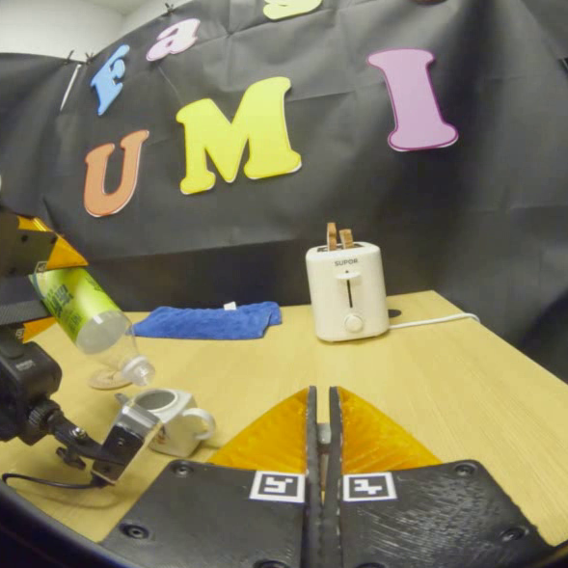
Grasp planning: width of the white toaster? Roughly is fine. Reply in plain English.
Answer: The estimated width of the white toaster is 0.12 m.
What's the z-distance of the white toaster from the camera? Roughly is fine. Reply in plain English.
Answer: Seen from the camera, the white toaster lies at a depth of 0.50 m.
